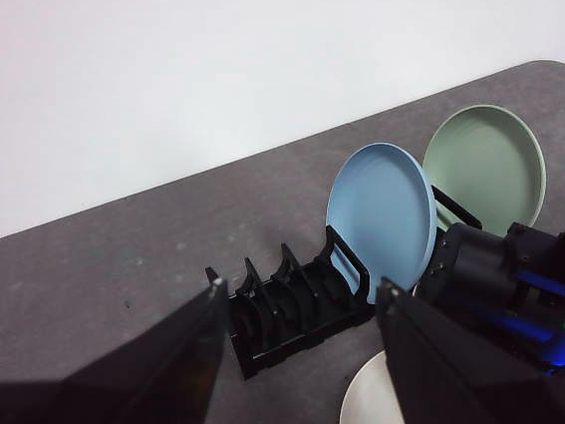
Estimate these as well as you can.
- distant one of the spot at (361, 132), the light blue plate at (379, 215): the spot at (361, 132)
- farther one between the rack at (284, 306) and the spot at (10, 96): the spot at (10, 96)
- depth of the pale green plate at (483, 168): 59.6 centimetres
- the spot at (511, 386) camera range: 6.8 centimetres
- the spot at (270, 1) depth (from camera): 76.8 centimetres
- true distance the rack at (284, 306) to the spot at (295, 25): 50.8 centimetres
- measured depth of the spot at (295, 25): 80.6 centimetres
